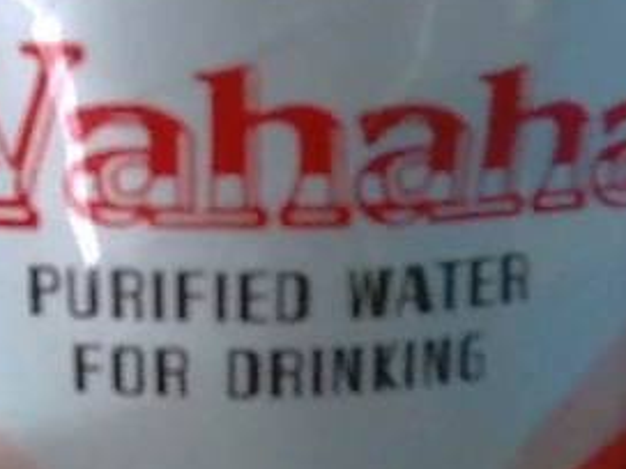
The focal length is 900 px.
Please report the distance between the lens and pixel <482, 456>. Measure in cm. roughly 5.5 centimetres
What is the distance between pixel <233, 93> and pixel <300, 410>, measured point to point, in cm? roughly 1.8 centimetres
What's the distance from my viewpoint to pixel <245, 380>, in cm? roughly 5.0 centimetres
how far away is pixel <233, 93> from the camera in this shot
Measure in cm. roughly 4.7 centimetres
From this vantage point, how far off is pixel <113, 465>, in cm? roughly 5.0 centimetres
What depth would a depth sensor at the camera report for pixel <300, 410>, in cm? roughly 5.1 centimetres
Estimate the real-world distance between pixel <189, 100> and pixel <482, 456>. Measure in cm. roughly 2.7 centimetres
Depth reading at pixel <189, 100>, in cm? roughly 4.7 centimetres
